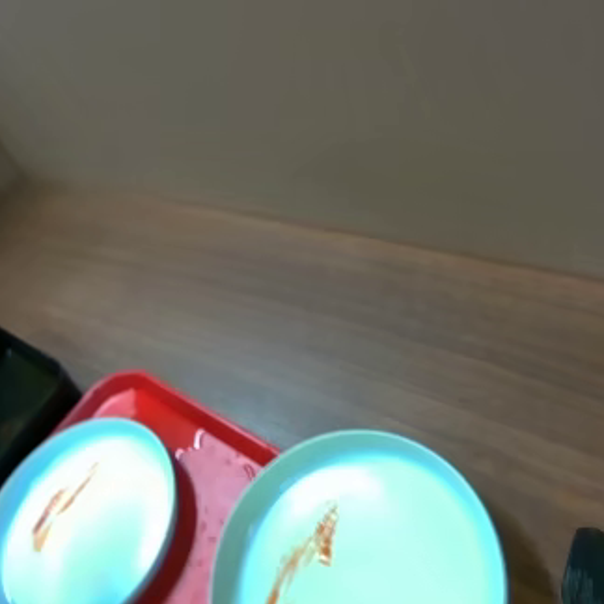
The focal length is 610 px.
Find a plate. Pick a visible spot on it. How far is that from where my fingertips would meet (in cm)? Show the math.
Where the fingertips would meet: pixel (272, 555), depth ≈ 9.5 cm
Plate: pixel (360, 576), depth ≈ 37.1 cm
Ahead = object depth − fingertip depth = 37.1 − 9.5 = 27.6 cm
Right of the fingertips ≈ 5.3 cm
Down from the fingertips ≈ 11.5 cm
Distance = √(ahead² + right² + down²) = √(27.6² + 5.3² + 11.5²) = 30.4 cm
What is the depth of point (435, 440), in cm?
42.1
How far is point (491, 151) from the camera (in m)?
0.410
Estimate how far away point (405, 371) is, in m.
0.465
